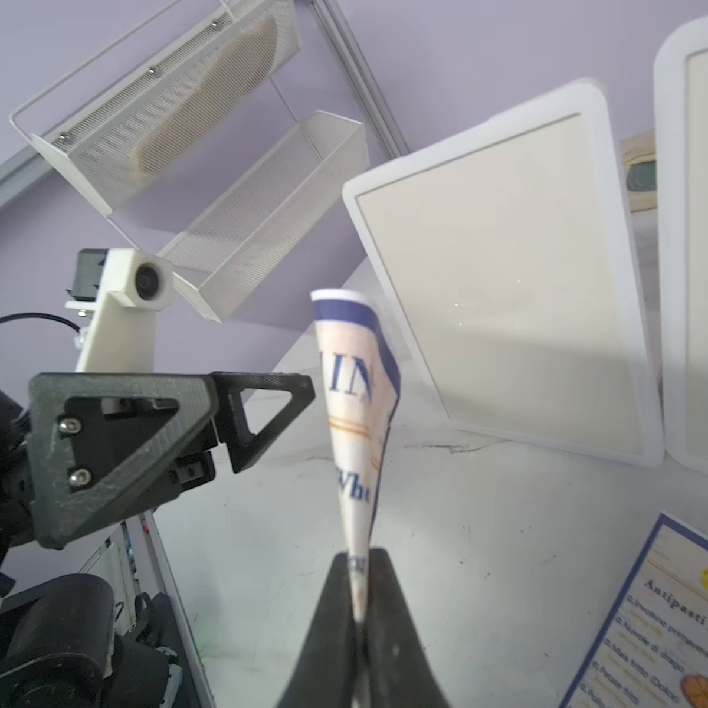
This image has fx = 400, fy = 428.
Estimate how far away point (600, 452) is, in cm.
27.4
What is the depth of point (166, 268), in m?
0.248
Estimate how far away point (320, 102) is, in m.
0.692
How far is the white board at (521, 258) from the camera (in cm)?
24.5
